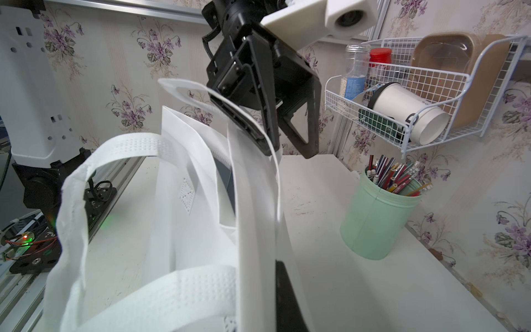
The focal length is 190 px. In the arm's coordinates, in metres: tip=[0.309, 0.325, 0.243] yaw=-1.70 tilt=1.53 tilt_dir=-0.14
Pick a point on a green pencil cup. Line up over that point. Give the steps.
Green pencil cup: at (380, 210)
Spot straight below the gripper: below the picture
Gap right in the picture ≈ 0.217 m
Gap up in the picture ≈ 0.200 m
Picture right, in the arm's axes = (cos(yaw), sin(yaw)) = (cos(-1.70), sin(-1.70)) = (-0.129, -0.992)
Picture up, in the arm's axes = (-sin(yaw), cos(yaw)) = (0.992, -0.129)
Move = gap right * picture right + gap up * picture up = 0.217 * (-0.129, -0.992) + 0.200 * (0.992, -0.129) = (0.170, -0.241) m
New position = tip + move = (0.309, 0.325) + (0.170, -0.241) = (0.479, 0.084) m
Distance to move = sqrt(0.170^2 + (-0.241)^2) = 0.295 m
Lined up to begin with (within 0.02 m)? 0.295 >= 0.02, so no
